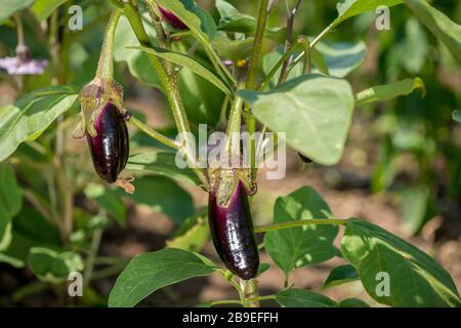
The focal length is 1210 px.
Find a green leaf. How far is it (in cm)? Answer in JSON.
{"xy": [307, 115], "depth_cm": 98.8}
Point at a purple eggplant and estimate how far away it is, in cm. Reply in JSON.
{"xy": [235, 233], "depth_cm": 112.2}
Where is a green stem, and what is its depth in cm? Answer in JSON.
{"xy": [299, 223], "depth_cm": 123.9}
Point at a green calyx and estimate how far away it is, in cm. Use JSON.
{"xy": [101, 83], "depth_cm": 114.1}
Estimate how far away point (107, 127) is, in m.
1.132
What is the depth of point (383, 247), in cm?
119.1
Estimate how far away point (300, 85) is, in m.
1.040
